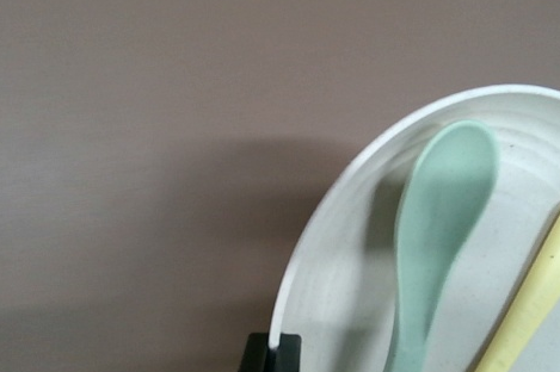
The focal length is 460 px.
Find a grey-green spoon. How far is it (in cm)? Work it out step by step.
Position in the image: (450, 184)
Edges: (388, 353), (473, 121)
Size in the image = √((473 - 388)² + (353 - 121)²) = 247 px
True size ≈ 9.5 cm
Distance from the camera = focal length × true size / size in the image = 460 × 9.5 / 247 = 17.7 cm
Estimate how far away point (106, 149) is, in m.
0.262
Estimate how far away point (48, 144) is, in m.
0.255
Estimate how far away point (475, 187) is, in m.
0.175
